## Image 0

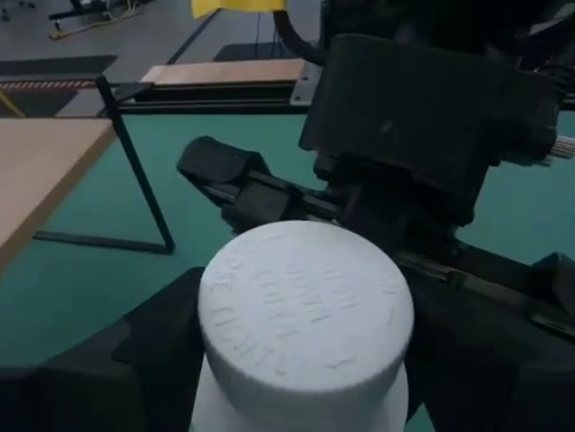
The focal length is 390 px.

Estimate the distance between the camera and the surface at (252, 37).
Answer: Roughly 2749 mm from the viewpoint.
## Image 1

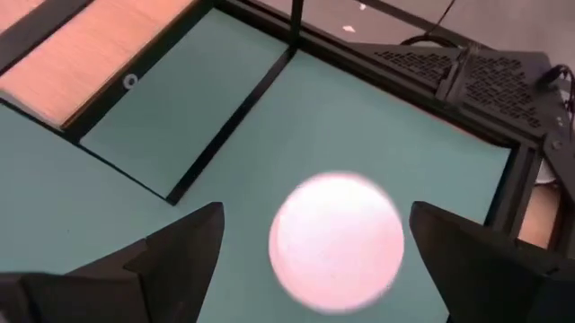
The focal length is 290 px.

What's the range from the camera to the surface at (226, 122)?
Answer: It's about 281 mm away.
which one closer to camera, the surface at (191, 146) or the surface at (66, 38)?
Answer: Closer: the surface at (66, 38)
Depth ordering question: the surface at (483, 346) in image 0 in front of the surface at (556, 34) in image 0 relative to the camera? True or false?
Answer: true
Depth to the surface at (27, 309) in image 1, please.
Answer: Somewhere near 36 mm.
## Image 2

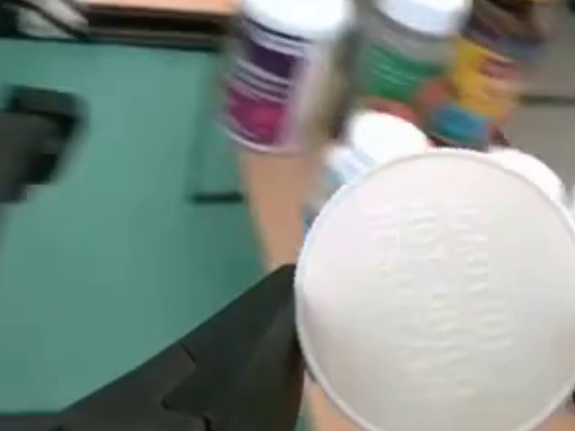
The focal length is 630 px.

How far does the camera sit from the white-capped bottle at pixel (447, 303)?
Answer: The depth is 88 mm.
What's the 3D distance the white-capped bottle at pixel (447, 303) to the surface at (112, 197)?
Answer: Estimated: 472 mm.
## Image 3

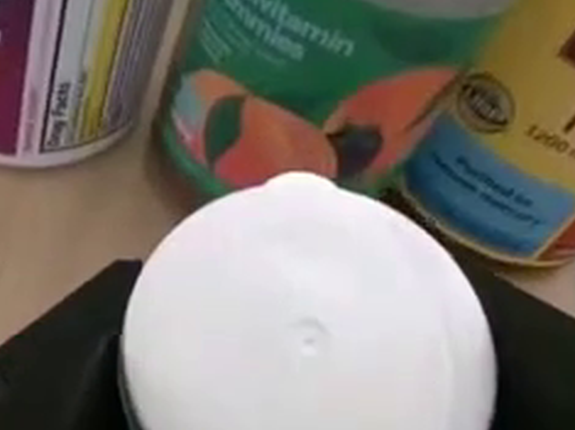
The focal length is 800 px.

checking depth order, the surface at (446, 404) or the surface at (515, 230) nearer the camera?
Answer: The surface at (446, 404) is in front.
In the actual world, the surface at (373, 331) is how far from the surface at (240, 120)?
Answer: About 90 mm, straight-line.
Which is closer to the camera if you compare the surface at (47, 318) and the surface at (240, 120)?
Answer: The surface at (47, 318), I think.
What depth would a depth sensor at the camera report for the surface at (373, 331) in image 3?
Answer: Close to 83 mm.
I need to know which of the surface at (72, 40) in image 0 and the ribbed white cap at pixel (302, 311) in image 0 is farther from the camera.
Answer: The surface at (72, 40) in image 0 is deeper.
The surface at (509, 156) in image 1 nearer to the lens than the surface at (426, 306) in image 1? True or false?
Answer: false
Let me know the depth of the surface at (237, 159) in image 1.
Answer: 267 mm, roughly.
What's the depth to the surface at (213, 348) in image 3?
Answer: The surface at (213, 348) in image 3 sits about 79 mm away.
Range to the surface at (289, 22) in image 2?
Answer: 321 mm or so.
